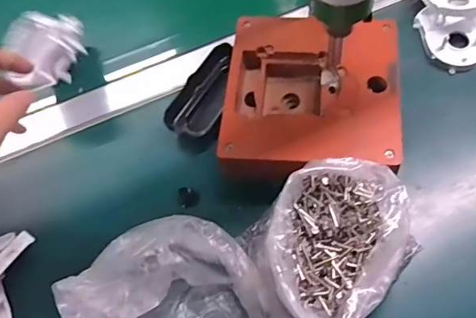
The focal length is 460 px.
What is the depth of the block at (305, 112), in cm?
43.3
